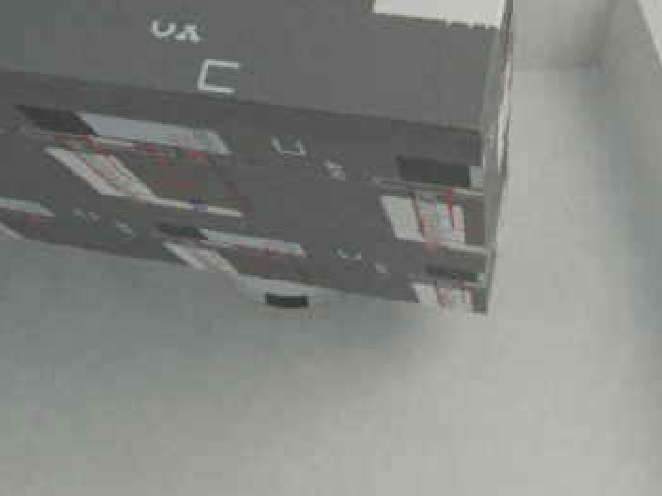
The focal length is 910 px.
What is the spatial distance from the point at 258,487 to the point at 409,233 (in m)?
0.158

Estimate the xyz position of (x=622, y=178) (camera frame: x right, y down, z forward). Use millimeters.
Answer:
(159, -38, 485)

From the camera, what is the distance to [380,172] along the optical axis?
24.3 cm

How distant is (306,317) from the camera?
0.443 metres

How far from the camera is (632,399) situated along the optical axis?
1.350ft

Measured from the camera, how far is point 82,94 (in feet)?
0.764

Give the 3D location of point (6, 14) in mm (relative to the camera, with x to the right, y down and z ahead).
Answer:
(-82, -59, 234)

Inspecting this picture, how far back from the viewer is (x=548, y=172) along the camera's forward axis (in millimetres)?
490

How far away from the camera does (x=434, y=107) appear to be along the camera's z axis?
207 millimetres

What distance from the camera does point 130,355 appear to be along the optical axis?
17.14 inches

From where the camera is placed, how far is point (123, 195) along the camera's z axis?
0.323 meters

